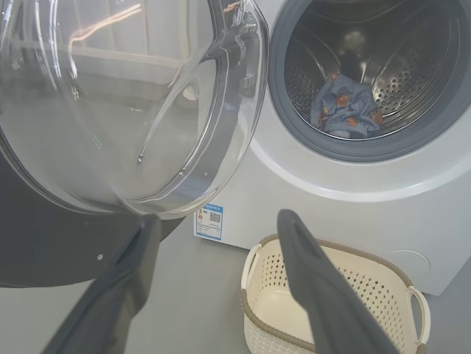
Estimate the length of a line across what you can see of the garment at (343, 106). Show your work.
Real size: about 15.1 cm
Edges: (315, 97), (382, 120)
Size in pixels = sqrt((382 - 315)^2 + (120 - 97)^2) = 71 px
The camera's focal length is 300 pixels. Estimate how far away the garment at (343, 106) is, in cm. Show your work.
Distance from the camera = focal length * real size / size in pixels = 300 * 15.1 / 71 = 63.8 cm
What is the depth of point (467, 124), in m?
0.455
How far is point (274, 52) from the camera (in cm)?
48.2
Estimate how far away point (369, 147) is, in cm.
51.7
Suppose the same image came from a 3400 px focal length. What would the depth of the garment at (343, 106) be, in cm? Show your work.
Distance from the camera = focal length * real size / size in pixels = 3400 * 15.1 / 71 = 723.1 cm
